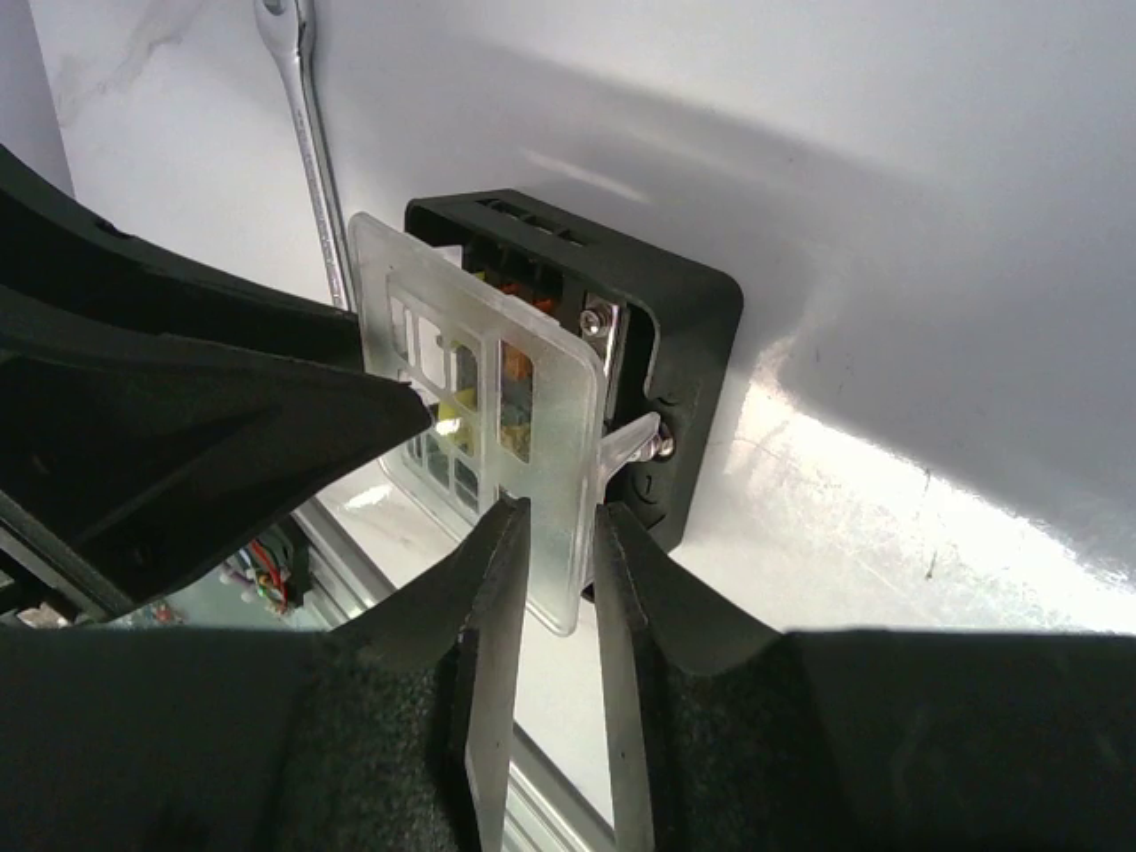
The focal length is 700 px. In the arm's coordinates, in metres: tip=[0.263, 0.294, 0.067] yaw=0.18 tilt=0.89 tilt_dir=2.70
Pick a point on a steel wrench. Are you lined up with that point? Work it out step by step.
Steel wrench: at (293, 48)
Spot straight below the gripper: (562, 507)
Gap right in the picture ≈ -0.180 m
Gap up in the picture ≈ 0.104 m
Picture right, in the arm's axes = (cos(yaw), sin(yaw)) = (cos(0.18), sin(0.18)) = (0.984, 0.179)
Picture up, in the arm's axes = (-sin(yaw), cos(yaw)) = (-0.179, 0.984)
Move = gap right × picture right + gap up × picture up = -0.180 × (0.984, 0.179) + 0.104 × (-0.179, 0.984) = (-0.196, 0.070) m
Target = tip + move = (0.263, 0.294) + (-0.196, 0.070) = (0.067, 0.364) m
Distance to move = √((-0.196)² + 0.070²) = 0.208 m
Lined up (within 0.02 m)? 0.208 ≥ 0.02, so no
